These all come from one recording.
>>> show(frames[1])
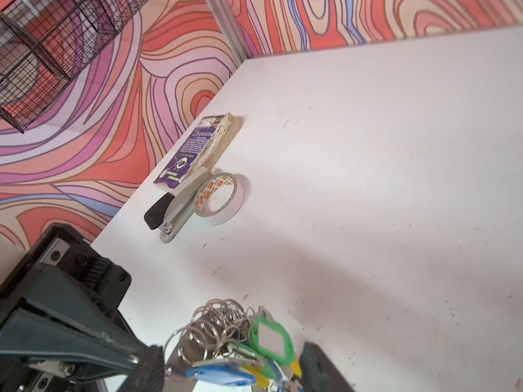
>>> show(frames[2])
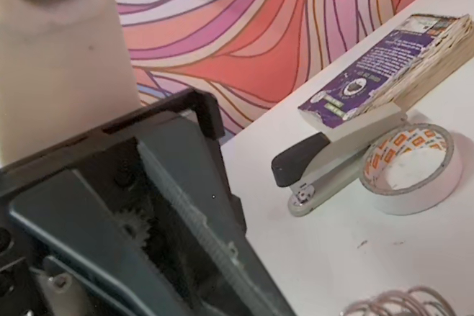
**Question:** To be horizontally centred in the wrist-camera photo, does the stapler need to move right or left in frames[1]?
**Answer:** Right

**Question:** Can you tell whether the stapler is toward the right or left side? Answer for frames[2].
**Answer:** Right

